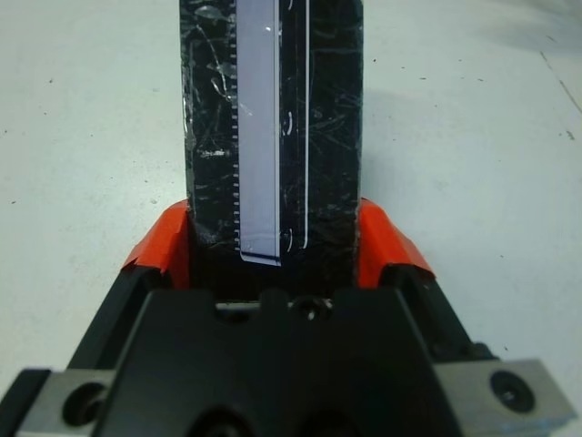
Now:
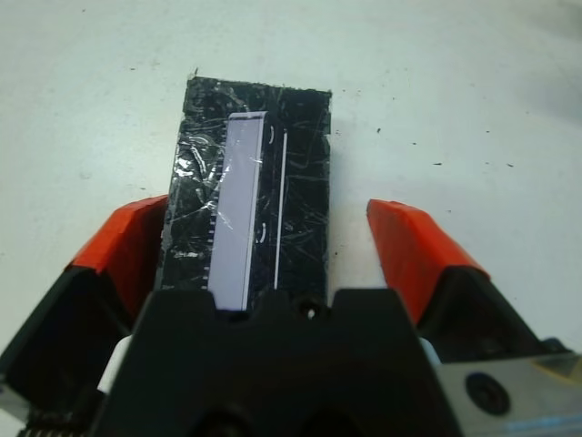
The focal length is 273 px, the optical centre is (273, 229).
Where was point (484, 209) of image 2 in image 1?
[466, 109]
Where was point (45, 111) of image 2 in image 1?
[115, 60]
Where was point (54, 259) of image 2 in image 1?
[121, 147]
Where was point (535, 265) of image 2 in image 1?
[517, 146]
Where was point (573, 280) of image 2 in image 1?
[555, 158]
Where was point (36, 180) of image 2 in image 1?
[108, 100]
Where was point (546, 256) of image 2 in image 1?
[527, 140]
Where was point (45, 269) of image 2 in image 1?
[114, 154]
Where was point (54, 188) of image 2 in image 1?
[122, 104]
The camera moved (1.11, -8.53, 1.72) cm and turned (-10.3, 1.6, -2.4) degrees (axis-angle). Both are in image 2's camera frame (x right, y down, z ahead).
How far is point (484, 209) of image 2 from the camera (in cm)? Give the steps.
In image 1: (466, 109)
Lens distortion: small
Corrected for the turn = (466, 109) rotated by (10.3, -1.6, 2.4) degrees = (479, 57)
Shift in y = 57 - 209 = -152 px
Pixels from centre = 57 - 229 = -172 px
Depth = (focal length · move down - pixels from centre · move ahead) / shift = (273 · (-8.53) - (-172) · 1.72) / (-152) = (-2328.69 - (-295.84)) / (-152) = -2032.85 / (-152) = 13.4 cm
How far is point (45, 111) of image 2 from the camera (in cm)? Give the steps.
In image 1: (115, 60)
Lens distortion: small
Corrected for the turn = (115, 60) rotated by (10.3, -1.6, 2.4) degrees = (89, -30)
Shift in y = -30 - 111 = -141 px
Pixels from centre = -30 - 229 = -259 px
Depth = (focal length · move down - pixels from centre · move ahead) / shift = (273 · (-8.53) - (-259) · 1.72) / (-141) = (-2328.69 - (-445.48)) / (-141) = -1883.21 / (-141) = 13.4 cm
